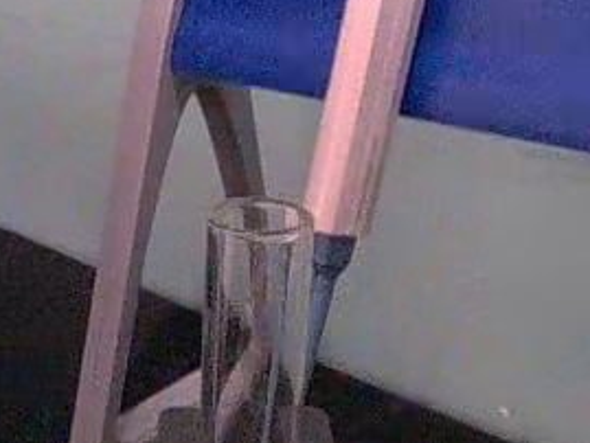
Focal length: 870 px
distance from pixel (481, 53) to the test tube @ (259, 292) is roughly 8.1 in
Depth-wise, of the test tube @ (259, 292) and pixel (402, 196), the nearer is the test tube @ (259, 292).
From the lens, pixel (321, 189) is about 12.4 in away.
Along the camera's viewing axis, pixel (172, 257) is 24.4 in out.
From the viewpoint of this photo, pixel (145, 371) is 21.0 in away.
The nearer to the camera, of pixel (481, 53) and pixel (38, 393), is pixel (481, 53).
